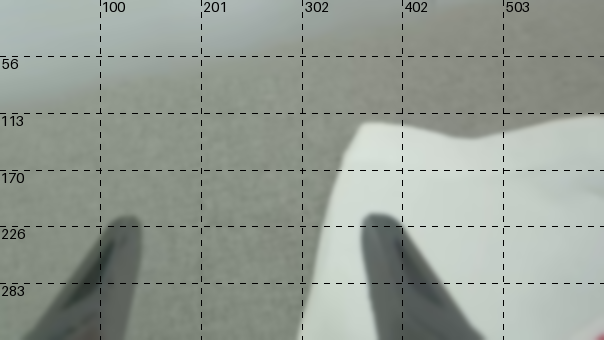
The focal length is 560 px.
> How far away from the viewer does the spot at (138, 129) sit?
9.8 inches
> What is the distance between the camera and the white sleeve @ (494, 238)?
7.7 inches
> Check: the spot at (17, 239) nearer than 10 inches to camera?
Yes
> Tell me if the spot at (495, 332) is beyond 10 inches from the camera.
No
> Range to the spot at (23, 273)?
7.7 inches
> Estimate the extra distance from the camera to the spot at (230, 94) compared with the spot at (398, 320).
6.8 inches
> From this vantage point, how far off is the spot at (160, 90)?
10.6 inches
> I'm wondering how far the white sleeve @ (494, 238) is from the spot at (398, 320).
4.7 inches
